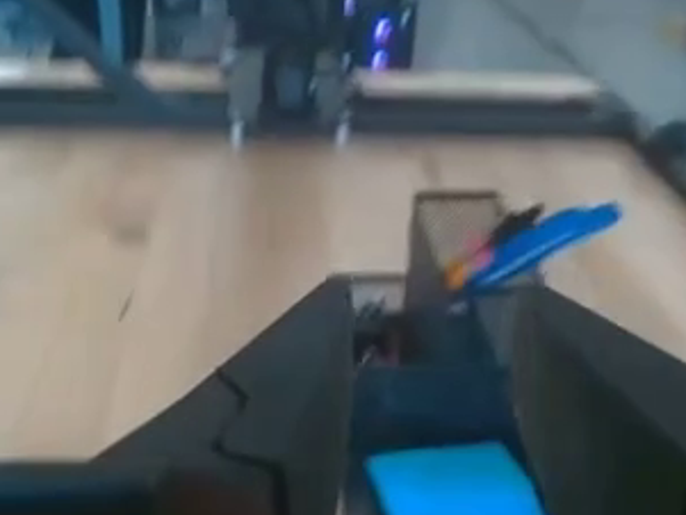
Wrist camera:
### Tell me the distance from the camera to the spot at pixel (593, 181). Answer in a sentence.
That's 71.7 centimeters.

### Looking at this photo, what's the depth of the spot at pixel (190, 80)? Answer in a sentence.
It's roughly 82.4 centimeters from the lens.

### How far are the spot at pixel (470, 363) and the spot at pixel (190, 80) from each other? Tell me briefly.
Estimated: 54.6 centimeters.

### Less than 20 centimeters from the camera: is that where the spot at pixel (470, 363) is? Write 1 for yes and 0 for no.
0

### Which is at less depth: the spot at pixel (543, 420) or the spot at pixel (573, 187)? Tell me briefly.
Should be the spot at pixel (543, 420).

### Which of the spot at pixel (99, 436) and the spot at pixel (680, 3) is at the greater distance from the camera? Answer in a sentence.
The spot at pixel (680, 3) sits farther back.

